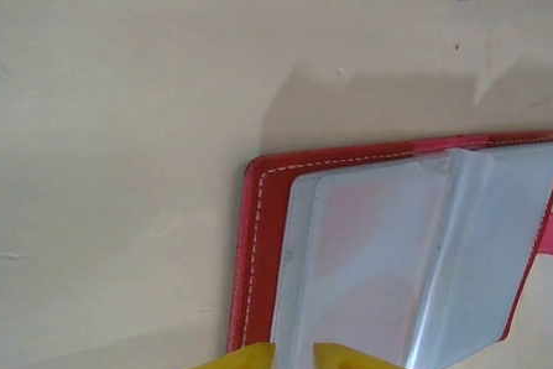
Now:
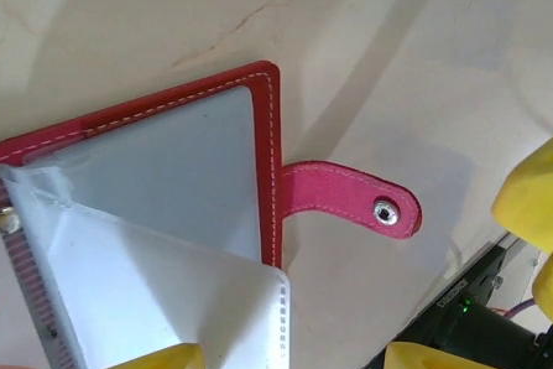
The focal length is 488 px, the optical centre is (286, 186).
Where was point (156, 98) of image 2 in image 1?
[518, 133]
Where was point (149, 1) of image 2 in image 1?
[535, 73]
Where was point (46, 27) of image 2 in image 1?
[498, 75]
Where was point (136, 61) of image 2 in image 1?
[517, 107]
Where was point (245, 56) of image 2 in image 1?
out of view
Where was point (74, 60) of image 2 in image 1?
[498, 97]
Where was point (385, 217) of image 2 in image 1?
out of view
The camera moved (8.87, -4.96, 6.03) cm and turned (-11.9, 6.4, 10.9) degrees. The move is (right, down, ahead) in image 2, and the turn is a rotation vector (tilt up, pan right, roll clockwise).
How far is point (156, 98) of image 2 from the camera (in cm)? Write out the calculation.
Same point in image 1: (518, 133)
Lens distortion: small
Corrected for the turn = (518, 133) rotated by (11.9, -6.4, -10.9) degrees = (441, -7)
Parallax in x = 441 - 156 = 285 px
Pixels from centre = 441 - 286 = 155 px
Depth = (focal length * move right - pixels from centre * move ahead) / parallax = (488 * 8.87 - 155 * 6.03) / 285 = (4328.56 - 934.65) / 285 = 3393.91 / 285 = 11.9 cm
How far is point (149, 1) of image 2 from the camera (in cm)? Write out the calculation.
Same point in image 1: (535, 73)
Lens distortion: small
Corrected for the turn = (535, 73) rotated by (11.9, -6.4, -10.9) degrees = (451, -75)
Parallax in x = 451 - 149 = 302 px
Pixels from centre = 451 - 286 = 165 px
Depth = (focal length * move right - pixels from centre * move ahead) / parallax = (488 * 8.87 - 165 * 6.03) / 302 = (4328.56 - 994.95) / 302 = 3333.61 / 302 = 11.0 cm
